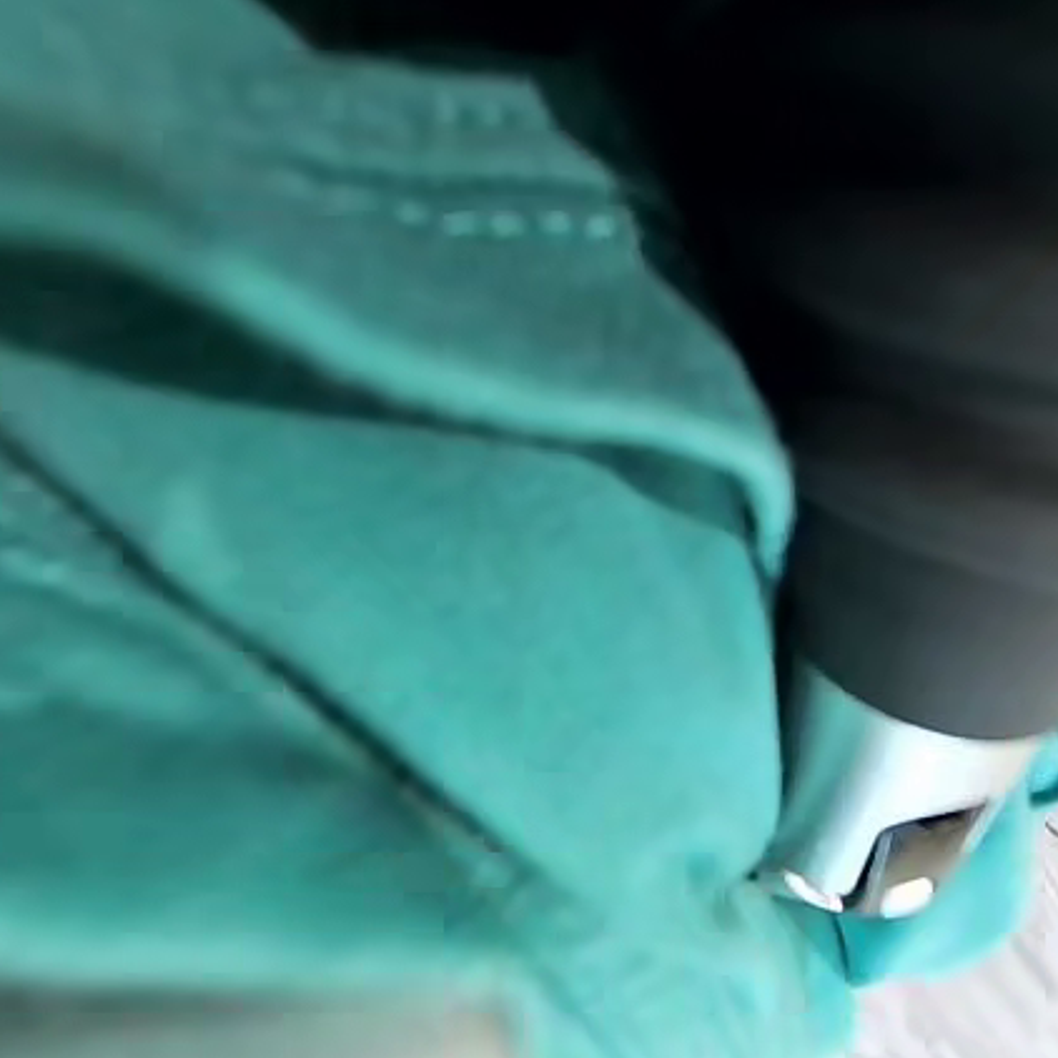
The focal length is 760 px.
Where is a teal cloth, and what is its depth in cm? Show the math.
Pixel: (379, 710)
Edges: (328, 988), (497, 73)
Apparent size = sqrt((497 - 328)^2 + (988 - 73)^2) = 930 px
Real size ≈ 9.6 cm
Depth = focal length * real size / apparent size = 760 * 9.6 / 930 = 7.8 cm
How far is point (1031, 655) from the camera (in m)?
0.096
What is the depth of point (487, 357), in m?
0.076
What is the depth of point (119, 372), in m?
0.070
